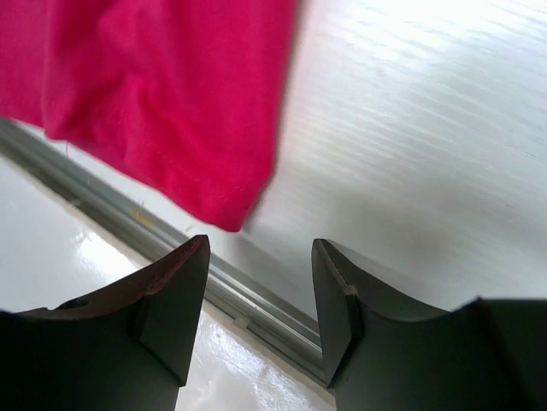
Question: Guess how far pixel (x=153, y=284) is from the lens.
1. 0.09 metres
2. 0.05 metres
Answer: 1

Question: Guess how far pixel (x=150, y=179) is from the lens.
1. 0.17 metres
2. 0.29 metres
3. 0.51 metres
4. 0.10 metres
Answer: 1

Question: Guess how far pixel (x=196, y=360) is from the lens.
1. 0.75 metres
2. 0.41 metres
3. 0.12 metres
4. 0.22 metres
Answer: 4

Question: Guess how far pixel (x=197, y=129) is from the lens.
1. 0.24 metres
2. 0.07 metres
3. 0.10 metres
4. 0.16 metres
Answer: 4

